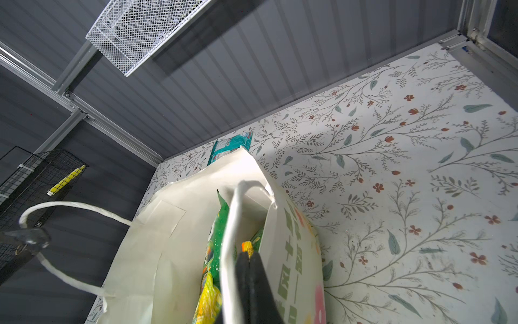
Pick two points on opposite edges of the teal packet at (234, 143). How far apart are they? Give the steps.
Actual size ≈ 15.9 cm
Edge pixels: (210, 153), (251, 137)
Apparent size = √((251 - 210)² + (153 - 137)²) = 44 px
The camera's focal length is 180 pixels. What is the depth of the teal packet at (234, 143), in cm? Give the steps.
Distance from the camera = focal length · actual size / apparent size = 180 · 15.9 / 44 = 65.0 cm
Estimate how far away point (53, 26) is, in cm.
53.9
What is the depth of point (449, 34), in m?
0.438
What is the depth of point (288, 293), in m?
0.128
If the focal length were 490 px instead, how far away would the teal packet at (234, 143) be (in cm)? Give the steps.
Distance from the camera = focal length · actual size / apparent size = 490 · 15.9 / 44 = 177.1 cm
